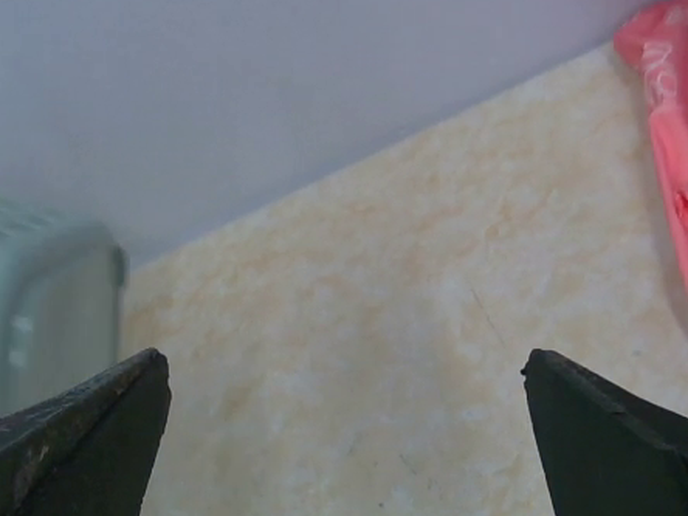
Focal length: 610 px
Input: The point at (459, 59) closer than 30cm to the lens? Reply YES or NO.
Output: NO
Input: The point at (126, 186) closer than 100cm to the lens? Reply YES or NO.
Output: YES
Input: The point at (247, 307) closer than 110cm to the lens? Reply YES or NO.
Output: YES
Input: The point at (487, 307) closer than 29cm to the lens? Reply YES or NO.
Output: NO
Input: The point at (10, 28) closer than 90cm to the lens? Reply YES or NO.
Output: YES
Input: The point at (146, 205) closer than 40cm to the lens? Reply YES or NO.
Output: NO
